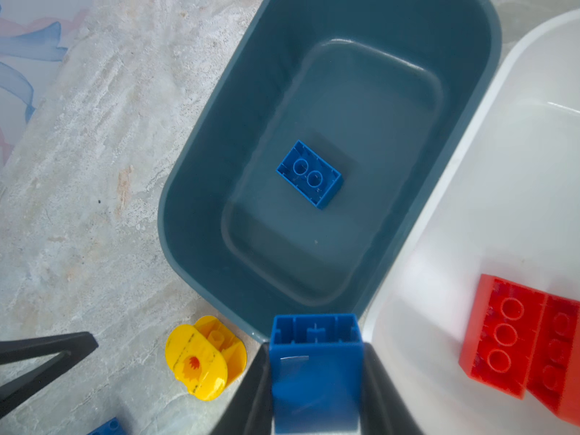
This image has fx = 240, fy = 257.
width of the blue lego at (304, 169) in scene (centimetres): 3.2
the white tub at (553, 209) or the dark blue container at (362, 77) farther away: dark blue container
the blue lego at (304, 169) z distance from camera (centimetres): 21.0
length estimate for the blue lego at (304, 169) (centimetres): 5.2
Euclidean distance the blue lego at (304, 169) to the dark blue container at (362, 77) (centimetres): 9.6
